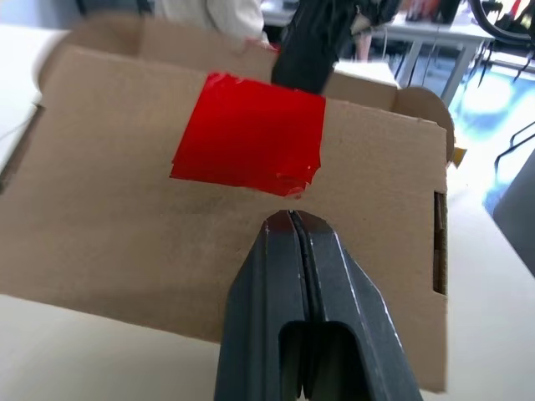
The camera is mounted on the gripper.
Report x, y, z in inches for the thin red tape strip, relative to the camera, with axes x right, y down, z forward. [-0.2, -0.9, 4.5]
